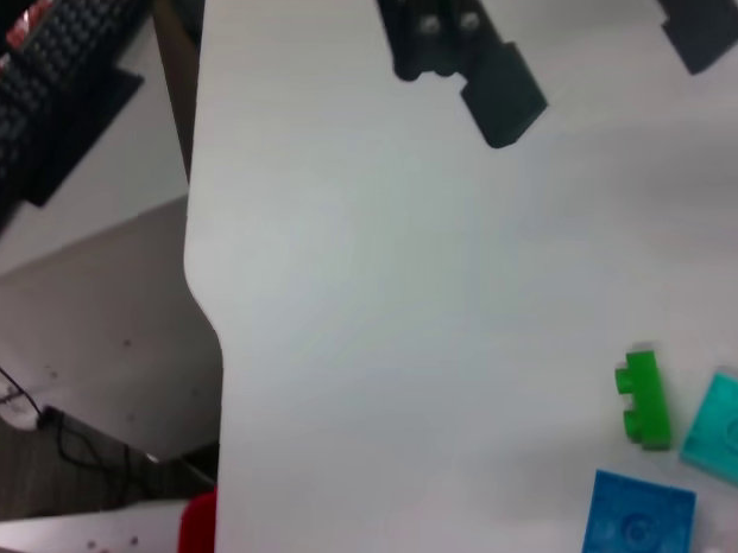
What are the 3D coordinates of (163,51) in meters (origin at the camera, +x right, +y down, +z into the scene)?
(-0.225, -0.247, 0.797)

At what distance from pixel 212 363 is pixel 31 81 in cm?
38.9

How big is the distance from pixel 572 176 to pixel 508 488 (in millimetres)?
138

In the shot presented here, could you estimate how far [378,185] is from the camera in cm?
34.4

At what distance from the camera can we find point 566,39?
35.3 cm

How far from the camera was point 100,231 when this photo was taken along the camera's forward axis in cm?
67.6

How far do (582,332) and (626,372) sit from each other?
0.089 feet

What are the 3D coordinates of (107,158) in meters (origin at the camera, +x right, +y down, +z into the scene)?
(-0.257, -0.116, 0.714)

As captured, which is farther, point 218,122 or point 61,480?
point 61,480

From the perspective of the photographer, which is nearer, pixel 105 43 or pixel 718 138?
pixel 718 138

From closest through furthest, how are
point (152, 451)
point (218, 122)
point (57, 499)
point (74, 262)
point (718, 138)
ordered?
point (718, 138)
point (218, 122)
point (74, 262)
point (152, 451)
point (57, 499)

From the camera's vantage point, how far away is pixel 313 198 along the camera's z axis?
352 mm

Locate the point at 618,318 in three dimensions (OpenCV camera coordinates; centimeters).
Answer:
(9.5, 1.6, 27.5)

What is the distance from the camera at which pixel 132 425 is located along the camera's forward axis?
1.012m

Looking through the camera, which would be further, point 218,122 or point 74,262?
point 74,262

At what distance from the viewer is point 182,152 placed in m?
0.692

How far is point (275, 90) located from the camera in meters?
0.395

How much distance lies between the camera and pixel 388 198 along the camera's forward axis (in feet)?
1.112

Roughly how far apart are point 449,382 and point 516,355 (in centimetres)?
2.8

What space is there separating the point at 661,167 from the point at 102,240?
0.536 m

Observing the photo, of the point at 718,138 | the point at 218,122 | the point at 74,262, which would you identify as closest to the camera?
the point at 718,138

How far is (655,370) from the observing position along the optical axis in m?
0.249

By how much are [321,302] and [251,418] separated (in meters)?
0.059
